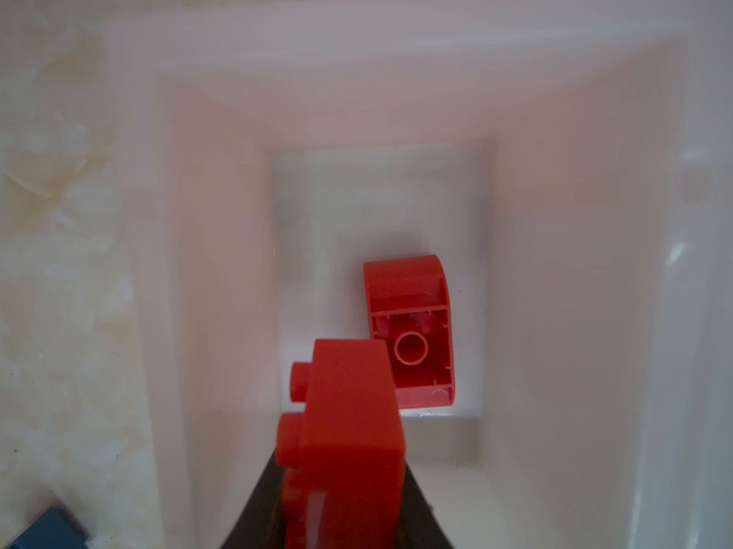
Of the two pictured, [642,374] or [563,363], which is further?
[563,363]

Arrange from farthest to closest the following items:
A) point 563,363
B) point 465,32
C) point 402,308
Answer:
point 402,308 → point 563,363 → point 465,32

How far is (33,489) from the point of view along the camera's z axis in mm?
160

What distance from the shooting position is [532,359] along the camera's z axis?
112mm

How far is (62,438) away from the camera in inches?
6.13

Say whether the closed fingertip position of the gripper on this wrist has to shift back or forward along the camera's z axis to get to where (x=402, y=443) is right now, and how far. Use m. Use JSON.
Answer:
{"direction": "back", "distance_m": 0.034}

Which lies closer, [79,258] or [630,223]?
[630,223]

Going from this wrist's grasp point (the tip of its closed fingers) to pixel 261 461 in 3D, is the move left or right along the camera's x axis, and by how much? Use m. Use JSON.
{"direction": "left", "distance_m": 0.032}

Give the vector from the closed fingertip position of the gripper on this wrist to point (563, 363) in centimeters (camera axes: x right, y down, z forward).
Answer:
(6.7, -2.6, 0.1)

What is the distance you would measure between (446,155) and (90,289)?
183 millimetres

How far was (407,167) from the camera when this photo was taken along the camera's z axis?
0.136 meters

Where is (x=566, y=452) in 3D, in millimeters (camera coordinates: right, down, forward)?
(56, 48, 95)

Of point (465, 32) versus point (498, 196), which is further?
point (498, 196)

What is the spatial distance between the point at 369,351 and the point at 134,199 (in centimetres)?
6.4

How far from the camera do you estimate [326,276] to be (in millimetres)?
143

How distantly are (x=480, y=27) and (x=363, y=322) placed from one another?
0.366ft

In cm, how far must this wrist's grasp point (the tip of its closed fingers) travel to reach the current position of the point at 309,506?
3.5

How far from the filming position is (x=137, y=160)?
0.061 metres

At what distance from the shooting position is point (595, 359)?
83 mm

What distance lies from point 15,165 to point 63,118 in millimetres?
34

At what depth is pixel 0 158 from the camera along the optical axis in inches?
5.15

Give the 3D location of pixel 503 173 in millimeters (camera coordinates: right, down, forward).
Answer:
(53, -38, 128)

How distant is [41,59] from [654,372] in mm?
243

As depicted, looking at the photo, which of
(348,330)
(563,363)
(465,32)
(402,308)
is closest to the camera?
(465,32)

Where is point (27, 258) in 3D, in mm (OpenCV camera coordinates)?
(-173, -7, 139)

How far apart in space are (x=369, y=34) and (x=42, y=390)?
8.84 inches

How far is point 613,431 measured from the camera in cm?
7.8
